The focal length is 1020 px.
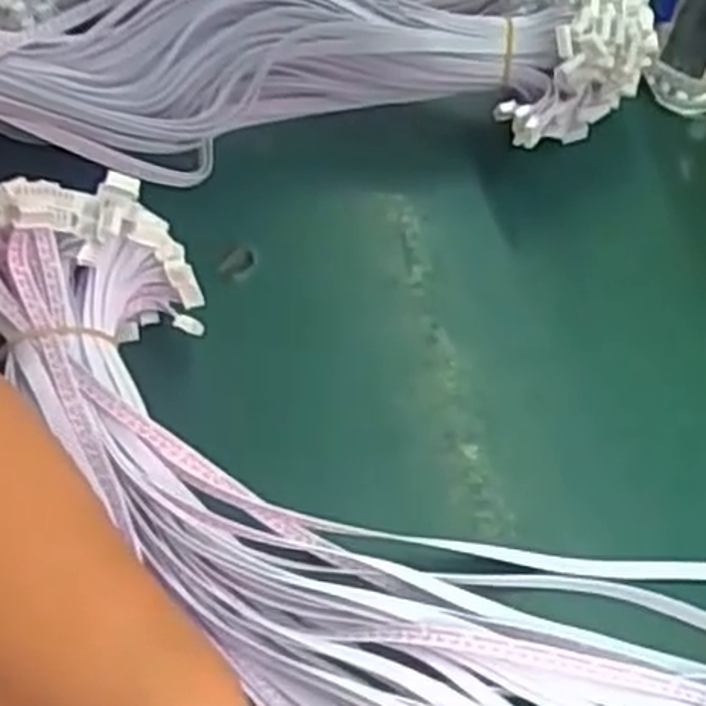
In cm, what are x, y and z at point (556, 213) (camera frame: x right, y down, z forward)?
(10.4, -7.2, 51.8)

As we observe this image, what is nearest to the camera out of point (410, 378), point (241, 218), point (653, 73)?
point (410, 378)

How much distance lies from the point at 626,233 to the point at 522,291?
0.229ft

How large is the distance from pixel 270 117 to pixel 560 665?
1.016ft

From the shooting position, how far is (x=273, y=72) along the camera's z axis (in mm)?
513

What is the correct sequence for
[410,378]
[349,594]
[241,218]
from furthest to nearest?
[241,218], [410,378], [349,594]

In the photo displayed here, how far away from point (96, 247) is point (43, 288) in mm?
27

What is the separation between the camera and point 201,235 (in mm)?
482

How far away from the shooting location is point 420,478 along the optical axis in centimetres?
42.4

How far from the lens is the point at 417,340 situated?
463 millimetres

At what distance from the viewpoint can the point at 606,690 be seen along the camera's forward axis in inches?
14.37

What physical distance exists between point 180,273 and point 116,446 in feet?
0.263

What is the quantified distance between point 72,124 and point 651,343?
11.47 inches

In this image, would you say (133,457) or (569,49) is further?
(569,49)

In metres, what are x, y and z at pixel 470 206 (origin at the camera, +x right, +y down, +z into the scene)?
(0.060, -0.075, 0.513)

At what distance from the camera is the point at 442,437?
17.15 inches

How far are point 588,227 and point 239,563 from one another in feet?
0.828

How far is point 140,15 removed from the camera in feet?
1.683

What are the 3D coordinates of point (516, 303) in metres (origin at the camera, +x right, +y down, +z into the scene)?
(0.077, -0.023, 0.478)

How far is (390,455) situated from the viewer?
43.0 cm

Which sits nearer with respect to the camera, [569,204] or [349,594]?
[349,594]

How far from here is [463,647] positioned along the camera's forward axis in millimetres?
361

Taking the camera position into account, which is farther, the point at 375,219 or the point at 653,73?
the point at 653,73
